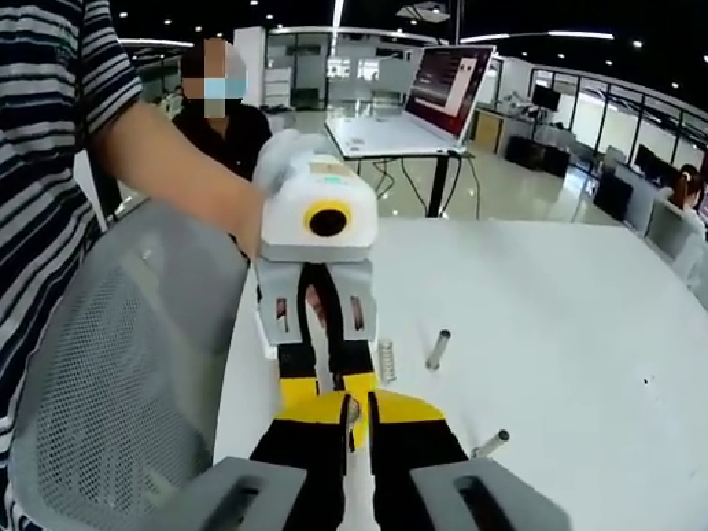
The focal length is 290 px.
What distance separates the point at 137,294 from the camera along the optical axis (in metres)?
0.246

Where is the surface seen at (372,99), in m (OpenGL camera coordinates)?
(0.363, 3.135, -4.866)

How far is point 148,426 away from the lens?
19.5 cm

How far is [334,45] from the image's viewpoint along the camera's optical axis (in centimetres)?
431.8

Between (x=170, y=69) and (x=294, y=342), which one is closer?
(x=294, y=342)

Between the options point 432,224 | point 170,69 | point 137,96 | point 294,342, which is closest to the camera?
point 294,342

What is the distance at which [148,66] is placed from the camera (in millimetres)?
3425

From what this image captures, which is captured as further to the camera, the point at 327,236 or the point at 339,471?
the point at 327,236

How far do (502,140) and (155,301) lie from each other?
5.441 metres

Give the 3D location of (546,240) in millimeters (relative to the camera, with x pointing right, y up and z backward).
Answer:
(450, 58, -571)

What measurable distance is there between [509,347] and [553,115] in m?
5.939

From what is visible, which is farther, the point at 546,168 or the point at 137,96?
the point at 546,168

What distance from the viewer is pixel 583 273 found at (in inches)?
18.67

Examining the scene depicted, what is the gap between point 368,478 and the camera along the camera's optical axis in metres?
0.208

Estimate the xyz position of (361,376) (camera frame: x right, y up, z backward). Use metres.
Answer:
(0.005, -0.068, -0.169)

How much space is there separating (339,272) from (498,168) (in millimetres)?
4796

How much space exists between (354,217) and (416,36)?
5986mm

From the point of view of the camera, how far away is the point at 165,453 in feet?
0.630

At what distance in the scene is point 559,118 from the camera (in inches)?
159.60

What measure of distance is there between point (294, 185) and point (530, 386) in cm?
33.3

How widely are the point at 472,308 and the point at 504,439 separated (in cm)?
23.0

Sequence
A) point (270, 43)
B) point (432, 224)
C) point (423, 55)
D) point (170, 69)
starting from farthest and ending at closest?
1. point (270, 43)
2. point (170, 69)
3. point (423, 55)
4. point (432, 224)

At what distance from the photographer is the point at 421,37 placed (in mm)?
4170
